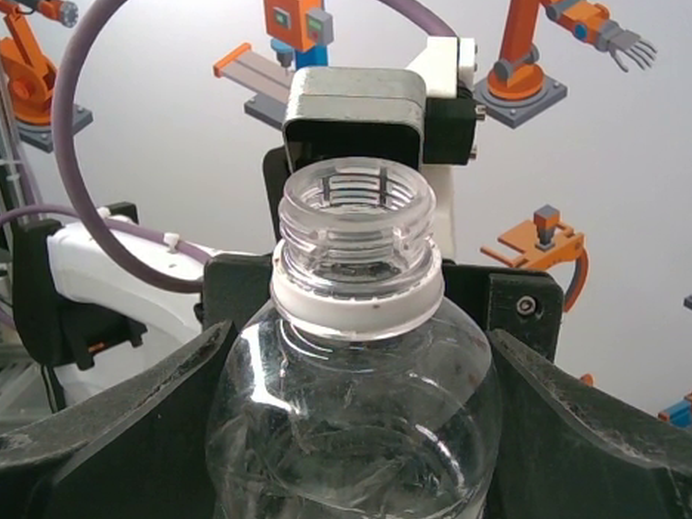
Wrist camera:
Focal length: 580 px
Of the surface at (x=466, y=364) and the surface at (x=589, y=121), the lower depth value goes to the surface at (x=466, y=364).
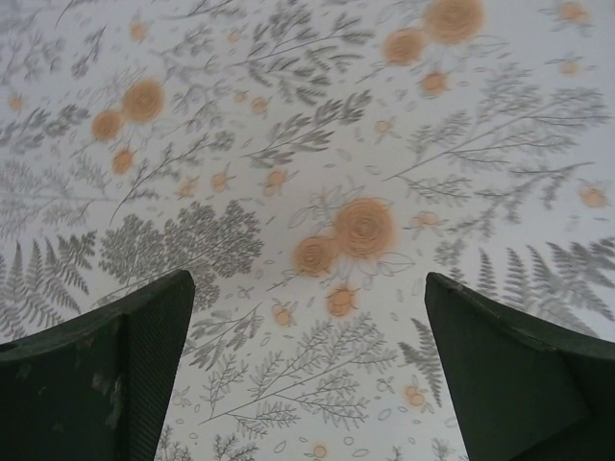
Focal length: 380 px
Of the surface at (x=471, y=203) and the surface at (x=152, y=438), the lower depth value goes to the surface at (x=152, y=438).
